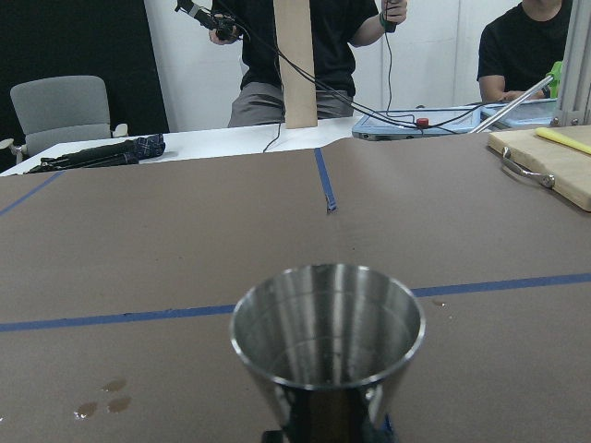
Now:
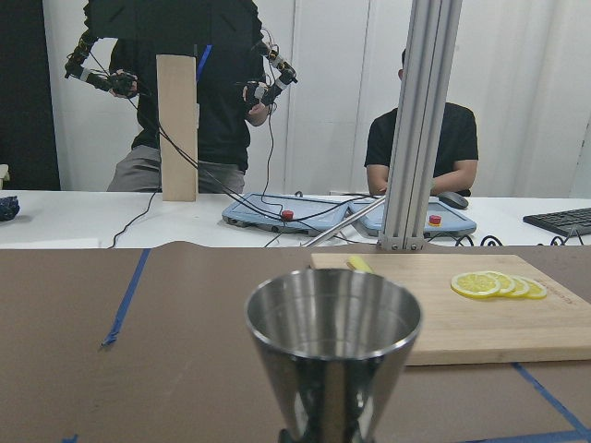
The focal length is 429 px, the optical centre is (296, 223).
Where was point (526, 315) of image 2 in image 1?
out of view
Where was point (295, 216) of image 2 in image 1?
[430, 123]
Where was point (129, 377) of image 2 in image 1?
[369, 230]
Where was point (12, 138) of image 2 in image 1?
[125, 99]
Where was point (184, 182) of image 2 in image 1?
[304, 107]
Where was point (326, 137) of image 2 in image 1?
[424, 59]
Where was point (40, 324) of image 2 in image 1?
[261, 202]
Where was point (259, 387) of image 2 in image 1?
[500, 230]
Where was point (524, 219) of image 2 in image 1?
out of view
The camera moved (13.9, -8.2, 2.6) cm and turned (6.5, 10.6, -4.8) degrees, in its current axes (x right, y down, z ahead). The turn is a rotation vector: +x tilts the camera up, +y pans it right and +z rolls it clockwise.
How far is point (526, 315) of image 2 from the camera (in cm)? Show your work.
In image 1: out of view, so can't triangulate
Estimated depth ≈ 49.3 cm
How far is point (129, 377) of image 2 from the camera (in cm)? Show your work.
In image 1: (369, 230)
Lens distortion: small
Corrected for the turn = (369, 230) rotated by (-6.5, -10.6, 4.8) degrees = (286, 281)
Parallax in x = 286 - 129 = 157 px
Pixels from centre = 286 - 296 = -10 px
Depth = (focal length × move right - pixels from centre × move ahead) / parallax = (429 × 13.9 - (-10) × 2.6) / 157 = (5963.1 - (-26)) / 157 = 5989.1 / 157 = 38.1 cm
